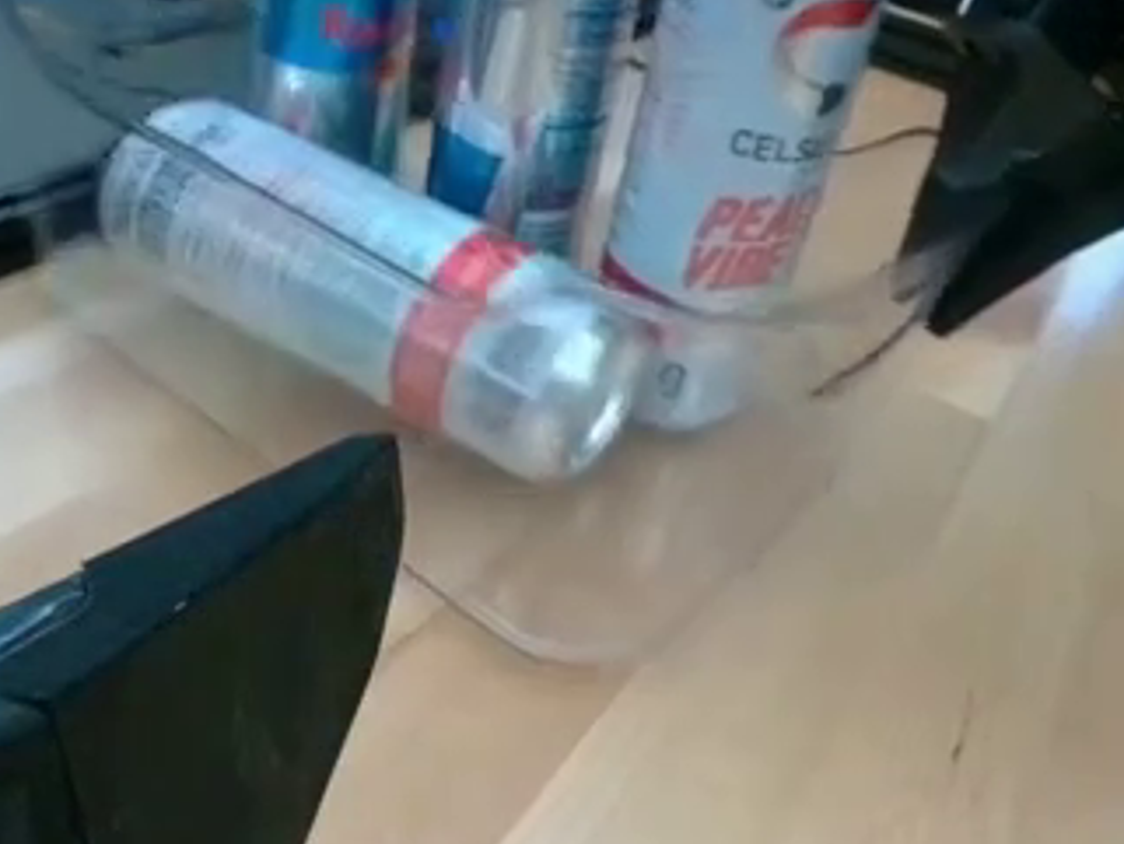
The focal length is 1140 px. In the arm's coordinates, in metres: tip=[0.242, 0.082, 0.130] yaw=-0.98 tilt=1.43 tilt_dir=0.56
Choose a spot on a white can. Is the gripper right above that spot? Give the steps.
White can: at (744, 89)
Going straight down, the gripper lands: below the image
Gap right in the image: about 0.014 m
Gap up in the image: about 0.199 m
Image right, in the arm's axes = (cos(yaw), sin(yaw)) = (cos(-0.98), sin(-0.98)) = (0.557, -0.830)
Image up, in the arm's axes = (-sin(yaw), cos(yaw)) = (0.830, 0.557)
Move = gap right * image right + gap up * image up = 0.014 * (0.557, -0.830) + 0.199 * (0.830, 0.557) = (0.173, 0.099) m
Target = tip + move = (0.242, 0.082) + (0.173, 0.099) = (0.415, 0.181) m
Distance to move = sqrt(0.173^2 + 0.099^2) = 0.199 m
Lined up (within 0.02 m)? 0.199 >= 0.02, so no
